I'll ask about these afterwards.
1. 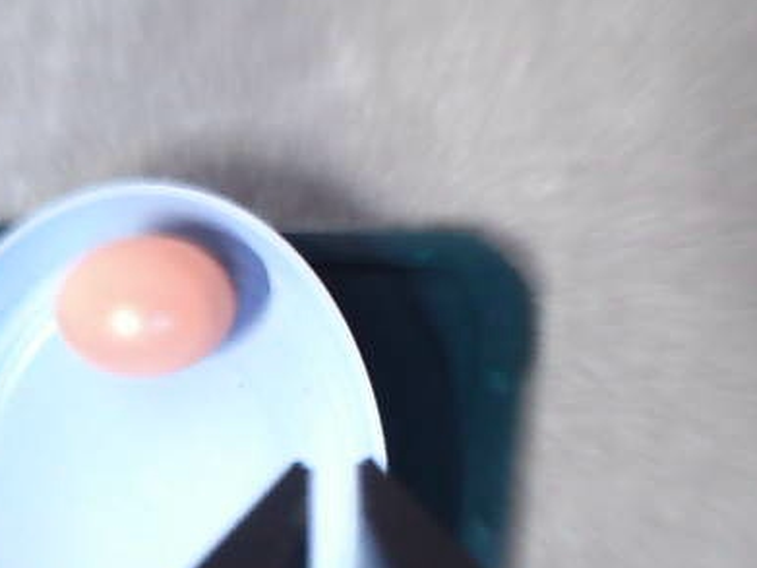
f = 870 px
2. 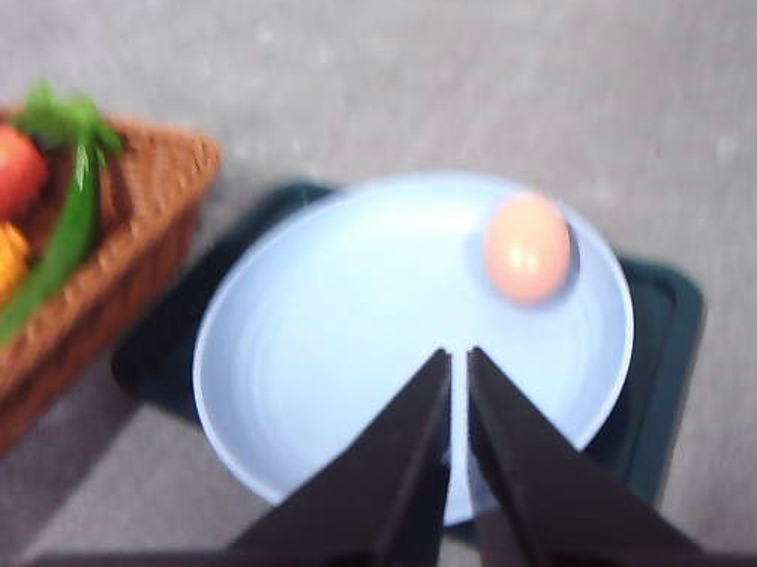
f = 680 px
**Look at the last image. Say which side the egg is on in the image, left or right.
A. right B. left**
A. right

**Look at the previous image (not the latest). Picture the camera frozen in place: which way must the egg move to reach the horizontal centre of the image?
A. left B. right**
B. right

